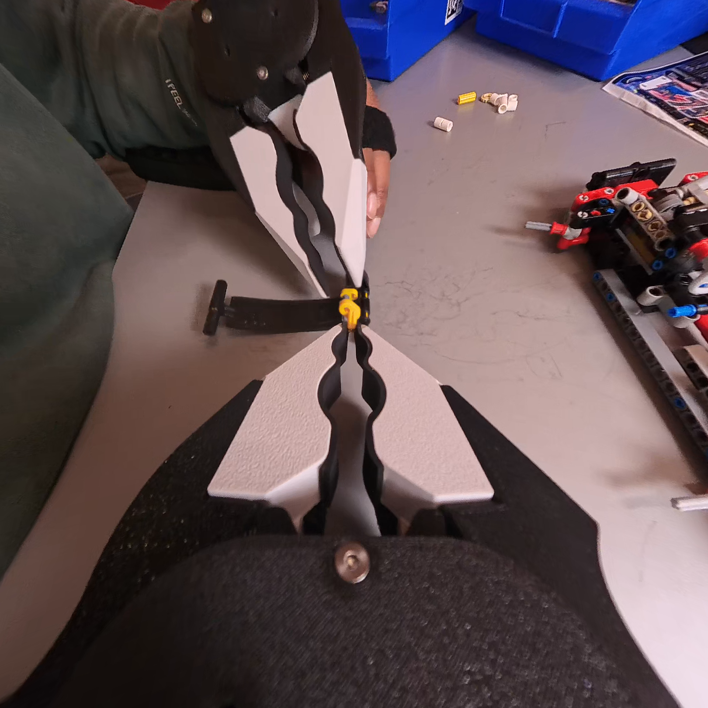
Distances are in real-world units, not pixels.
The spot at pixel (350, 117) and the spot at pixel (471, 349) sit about 0.14 m from each other.
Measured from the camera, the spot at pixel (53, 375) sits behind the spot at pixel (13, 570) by 0.03 m.
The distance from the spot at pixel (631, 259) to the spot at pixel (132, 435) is 0.31 m.
